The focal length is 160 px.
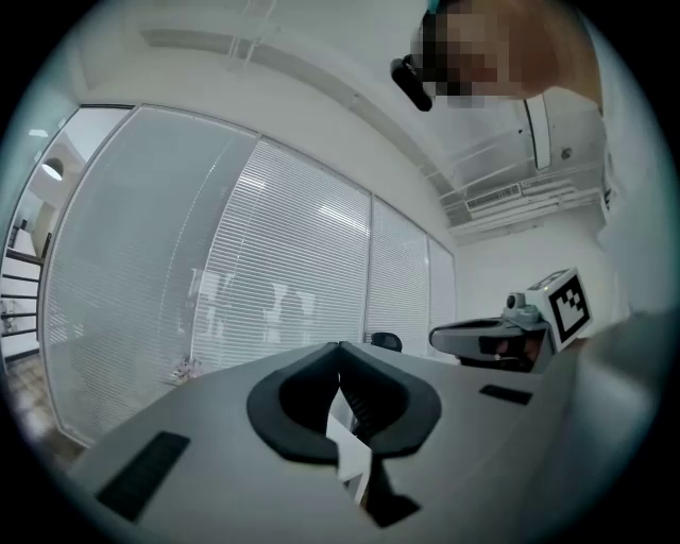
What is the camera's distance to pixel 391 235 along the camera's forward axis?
5.236 feet

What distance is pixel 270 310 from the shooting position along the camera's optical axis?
2.809 feet

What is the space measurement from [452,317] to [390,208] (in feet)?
6.877

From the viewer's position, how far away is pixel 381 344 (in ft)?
3.606

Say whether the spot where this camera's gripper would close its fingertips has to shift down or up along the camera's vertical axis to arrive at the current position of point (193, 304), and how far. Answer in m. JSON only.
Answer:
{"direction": "down", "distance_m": 0.121}

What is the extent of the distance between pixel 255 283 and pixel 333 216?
0.747 m

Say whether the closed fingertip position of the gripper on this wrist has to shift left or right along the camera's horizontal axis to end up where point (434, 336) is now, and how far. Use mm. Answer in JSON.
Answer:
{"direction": "right", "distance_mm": 103}

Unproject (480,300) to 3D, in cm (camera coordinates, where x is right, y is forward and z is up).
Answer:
(260.1, 235.3, -56.5)

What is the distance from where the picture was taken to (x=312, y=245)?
1.073 meters

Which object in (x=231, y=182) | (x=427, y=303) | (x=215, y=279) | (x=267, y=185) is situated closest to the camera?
(x=215, y=279)

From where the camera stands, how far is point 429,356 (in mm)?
1738

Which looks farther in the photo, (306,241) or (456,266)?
(456,266)

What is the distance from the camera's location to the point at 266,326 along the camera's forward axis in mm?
827

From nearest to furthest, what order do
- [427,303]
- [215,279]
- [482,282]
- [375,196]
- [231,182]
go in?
1. [215,279]
2. [231,182]
3. [375,196]
4. [427,303]
5. [482,282]

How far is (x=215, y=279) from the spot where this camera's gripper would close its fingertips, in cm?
88.6

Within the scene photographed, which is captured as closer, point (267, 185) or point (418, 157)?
point (267, 185)

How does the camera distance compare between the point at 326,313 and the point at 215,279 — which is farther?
the point at 326,313

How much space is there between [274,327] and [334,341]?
0.427m

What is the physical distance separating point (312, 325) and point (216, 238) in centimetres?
76.9

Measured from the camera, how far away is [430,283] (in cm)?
197.6

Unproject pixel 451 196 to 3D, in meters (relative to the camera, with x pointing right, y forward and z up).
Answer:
(2.215, 2.634, 1.461)

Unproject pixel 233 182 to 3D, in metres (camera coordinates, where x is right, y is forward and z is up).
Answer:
(-0.653, 0.808, 0.539)

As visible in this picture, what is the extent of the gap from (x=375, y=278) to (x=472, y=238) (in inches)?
115.16

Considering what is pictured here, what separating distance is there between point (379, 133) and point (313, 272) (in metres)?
2.359

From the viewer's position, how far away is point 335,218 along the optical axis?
121.6 cm

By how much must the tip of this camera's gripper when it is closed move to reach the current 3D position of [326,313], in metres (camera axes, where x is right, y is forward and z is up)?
(-0.093, 0.948, -0.248)

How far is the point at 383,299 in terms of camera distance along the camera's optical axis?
1380 millimetres
